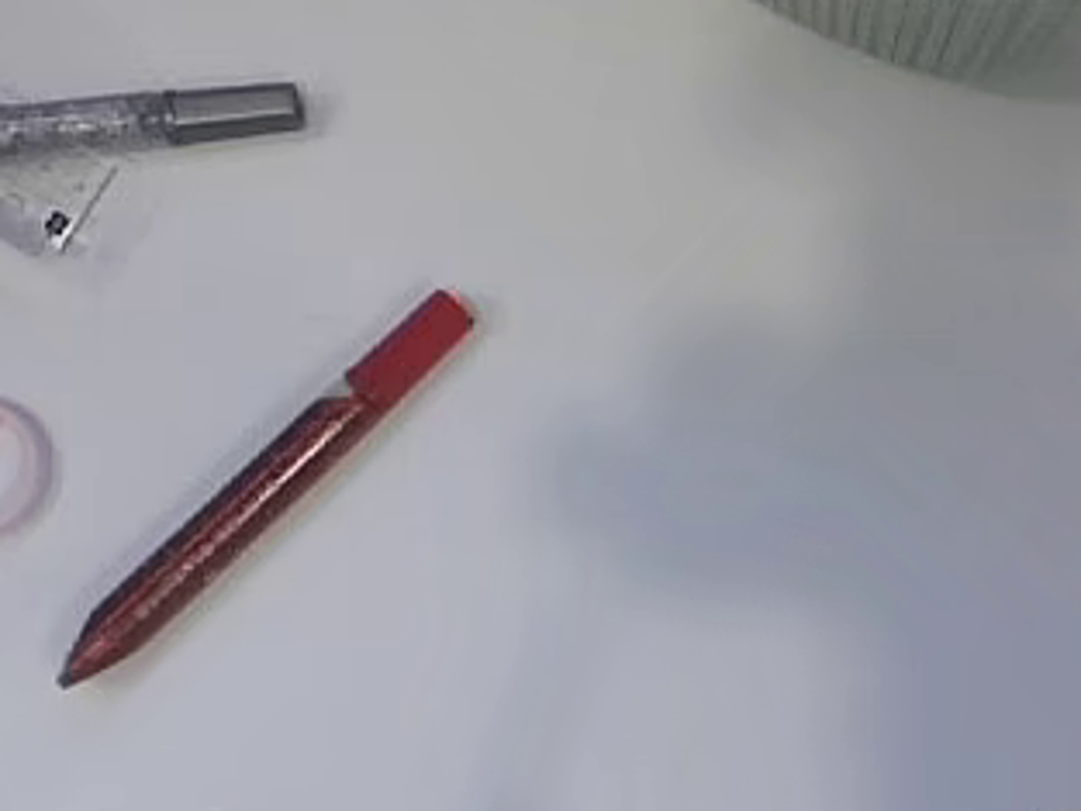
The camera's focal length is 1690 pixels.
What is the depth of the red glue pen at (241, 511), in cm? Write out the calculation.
Actual span ≈ 13.1 cm
Endpoints: (61, 682), (465, 301)
Span in the image = sqrt((465 - 61)^2 + (682 - 301)^2) = 555 px
Distance from the camera = focal length * actual span / span in the image = 1690 * 13.1 / 555 = 39.9 cm
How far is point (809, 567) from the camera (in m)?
0.407
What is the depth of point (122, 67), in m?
0.436
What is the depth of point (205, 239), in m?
0.427
